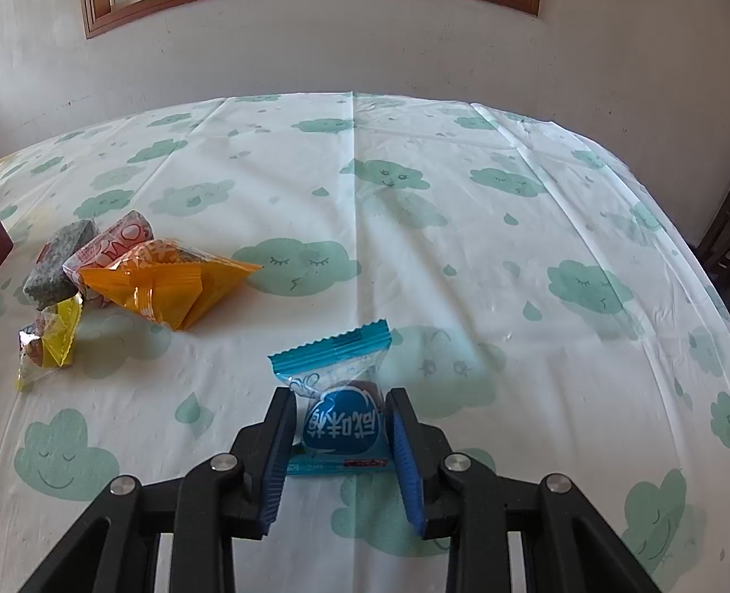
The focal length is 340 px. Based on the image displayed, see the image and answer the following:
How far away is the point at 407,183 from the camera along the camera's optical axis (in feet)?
0.799

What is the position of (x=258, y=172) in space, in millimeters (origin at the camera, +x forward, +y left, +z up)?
(247, 82, 98)

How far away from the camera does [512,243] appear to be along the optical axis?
20.5cm

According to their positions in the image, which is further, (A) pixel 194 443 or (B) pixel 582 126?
(B) pixel 582 126

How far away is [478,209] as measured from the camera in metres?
0.228

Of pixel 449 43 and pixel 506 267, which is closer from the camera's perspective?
pixel 506 267

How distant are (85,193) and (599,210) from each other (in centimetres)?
48.2

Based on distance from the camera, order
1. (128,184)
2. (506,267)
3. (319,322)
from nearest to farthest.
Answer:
(319,322) → (506,267) → (128,184)

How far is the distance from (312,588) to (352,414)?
6.3 cm

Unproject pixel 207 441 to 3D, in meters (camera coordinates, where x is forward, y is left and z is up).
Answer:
(0.112, 0.059, -0.055)

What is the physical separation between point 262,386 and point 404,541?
0.268ft

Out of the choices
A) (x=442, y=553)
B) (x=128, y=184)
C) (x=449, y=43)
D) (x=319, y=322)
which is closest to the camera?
(x=442, y=553)

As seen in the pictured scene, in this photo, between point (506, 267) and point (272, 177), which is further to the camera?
point (272, 177)

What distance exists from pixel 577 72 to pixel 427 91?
0.563m

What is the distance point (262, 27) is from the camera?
77.7 centimetres

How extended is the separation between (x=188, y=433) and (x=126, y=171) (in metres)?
0.280

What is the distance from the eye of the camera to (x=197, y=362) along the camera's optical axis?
13.5 cm

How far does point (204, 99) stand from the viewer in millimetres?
935

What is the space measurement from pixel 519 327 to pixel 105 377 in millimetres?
203

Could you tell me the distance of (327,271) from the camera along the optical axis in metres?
0.176

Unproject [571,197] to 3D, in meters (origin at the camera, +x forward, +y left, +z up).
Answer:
(0.263, -0.190, 0.091)

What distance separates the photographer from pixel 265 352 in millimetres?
141

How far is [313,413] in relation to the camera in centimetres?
10.4
